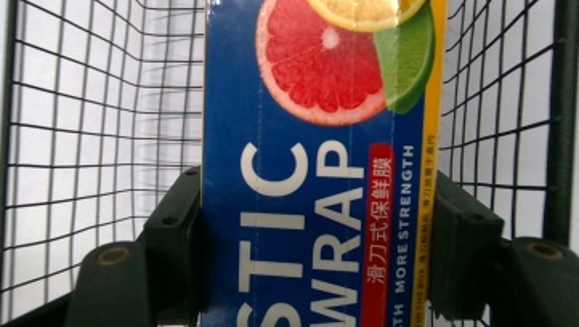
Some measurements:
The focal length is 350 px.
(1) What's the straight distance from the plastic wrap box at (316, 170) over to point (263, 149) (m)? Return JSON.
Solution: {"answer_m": 0.011}
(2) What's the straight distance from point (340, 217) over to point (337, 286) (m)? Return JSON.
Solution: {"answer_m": 0.013}
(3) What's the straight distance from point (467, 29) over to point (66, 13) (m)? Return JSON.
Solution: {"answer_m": 0.205}
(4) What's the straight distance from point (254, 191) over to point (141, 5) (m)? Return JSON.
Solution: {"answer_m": 0.160}
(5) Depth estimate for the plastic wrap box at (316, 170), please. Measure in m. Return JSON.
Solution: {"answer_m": 0.065}
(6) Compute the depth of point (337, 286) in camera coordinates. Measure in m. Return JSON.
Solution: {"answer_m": 0.066}
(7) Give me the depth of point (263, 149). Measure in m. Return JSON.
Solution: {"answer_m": 0.065}
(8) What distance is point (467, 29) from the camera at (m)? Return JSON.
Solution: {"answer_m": 0.145}
